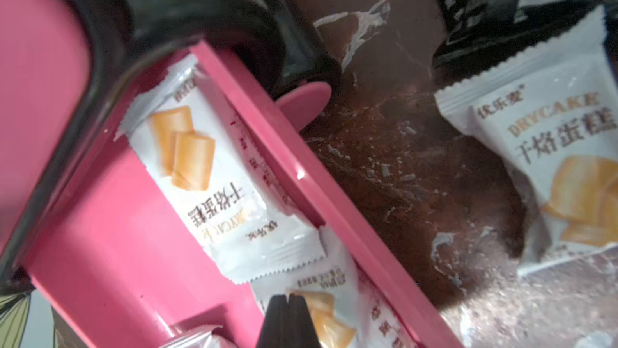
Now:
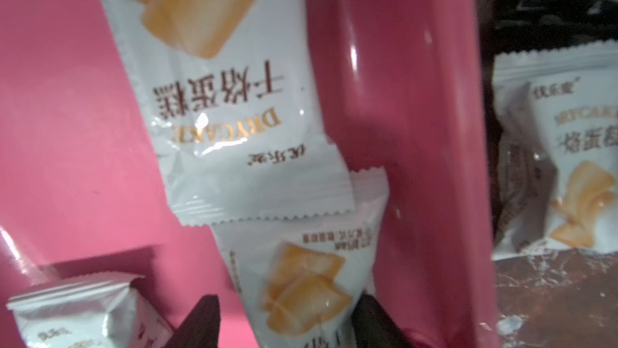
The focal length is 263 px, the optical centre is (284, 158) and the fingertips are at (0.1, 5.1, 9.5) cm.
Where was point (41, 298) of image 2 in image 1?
[172, 346]
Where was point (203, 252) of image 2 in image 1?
[252, 303]
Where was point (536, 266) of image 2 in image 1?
[601, 269]
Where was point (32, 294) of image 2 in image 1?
[168, 344]
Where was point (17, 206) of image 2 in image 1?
[152, 288]
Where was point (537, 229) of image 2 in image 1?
[545, 236]
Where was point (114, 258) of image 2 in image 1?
[205, 315]
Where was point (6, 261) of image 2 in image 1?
[154, 324]
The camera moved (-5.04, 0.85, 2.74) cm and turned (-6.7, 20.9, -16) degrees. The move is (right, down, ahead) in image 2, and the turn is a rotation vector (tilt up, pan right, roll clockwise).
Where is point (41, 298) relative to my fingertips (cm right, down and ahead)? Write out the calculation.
Same point in image 1: (172, 346)
Lens distortion: small, but non-square pixels can throw off triangulation
Estimated depth: about 9.8 cm
Right of the camera: about -9.1 cm
Down from the camera: about 4.9 cm
Offset = (right, down, depth) - fingertips = (-9.1, 4.9, 9.8) - (0.1, 5.1, 9.5) = (-9.2, -0.2, 0.3) cm
Between the fingers? no
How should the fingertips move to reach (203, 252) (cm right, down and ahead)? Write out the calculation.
Same point in image 1: (252, 303)
Lens distortion: small
Without the rotation = (252, 303) rotated by (6.7, -20.9, 16) degrees = (111, 254)
Shift in x = 111 - 203 = -92 px
Pixels from centre = 111 - 284 = -173 px
Depth = (focal length * move right - pixels from centre * move ahead) / shift = (263 * (-5.04) - (-173) * 2.74) / (-92) = (-1325.52 - (-474.02)) / (-92) = -851.5 / (-92) = 9.3 cm
Right of the camera: about -2.9 cm
Down from the camera: about 3.1 cm
Offset = (right, down, depth) - fingertips = (-2.9, 3.1, 9.3) - (0.1, 5.1, 9.5) = (-3.0, -2.0, -0.2) cm
Between the fingers? no
